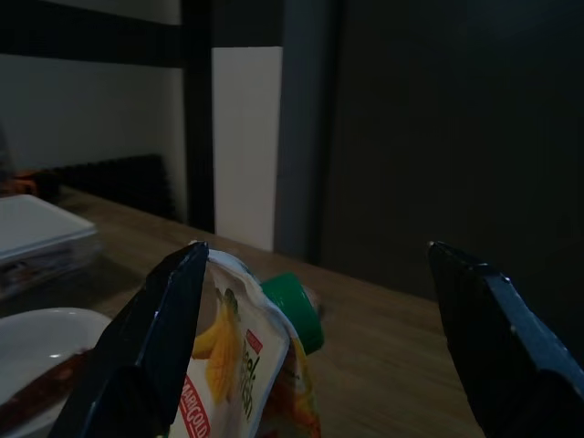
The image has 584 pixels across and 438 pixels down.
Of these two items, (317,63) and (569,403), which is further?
(317,63)

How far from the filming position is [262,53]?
23.38 inches

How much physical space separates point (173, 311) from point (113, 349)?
0.051 feet

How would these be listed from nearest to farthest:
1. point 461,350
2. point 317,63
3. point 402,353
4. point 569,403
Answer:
point 569,403
point 461,350
point 402,353
point 317,63

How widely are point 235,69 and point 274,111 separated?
0.321 ft

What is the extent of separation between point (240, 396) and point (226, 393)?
0.038 feet

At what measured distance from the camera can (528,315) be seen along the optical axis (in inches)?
2.79

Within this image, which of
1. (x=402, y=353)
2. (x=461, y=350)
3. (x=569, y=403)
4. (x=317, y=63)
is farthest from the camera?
(x=317, y=63)

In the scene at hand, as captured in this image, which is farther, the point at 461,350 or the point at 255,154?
the point at 255,154

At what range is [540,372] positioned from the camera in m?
0.063

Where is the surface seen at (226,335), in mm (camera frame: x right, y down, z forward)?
(-23, 39, 123)

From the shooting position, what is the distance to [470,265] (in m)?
0.085

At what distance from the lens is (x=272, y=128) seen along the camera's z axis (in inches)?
24.88

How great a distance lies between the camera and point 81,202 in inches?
34.10

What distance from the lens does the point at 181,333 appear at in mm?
83

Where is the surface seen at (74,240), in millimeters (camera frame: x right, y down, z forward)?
(-285, 29, 477)

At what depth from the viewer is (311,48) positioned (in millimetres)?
619

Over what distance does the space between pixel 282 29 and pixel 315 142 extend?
21.2cm

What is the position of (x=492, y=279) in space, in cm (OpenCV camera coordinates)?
(4.2, 1.3, 7.9)

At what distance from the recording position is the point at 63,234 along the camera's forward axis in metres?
0.468

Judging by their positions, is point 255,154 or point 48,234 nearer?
point 48,234

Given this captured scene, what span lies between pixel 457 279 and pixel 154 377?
0.070 meters

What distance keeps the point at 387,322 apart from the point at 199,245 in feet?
1.482
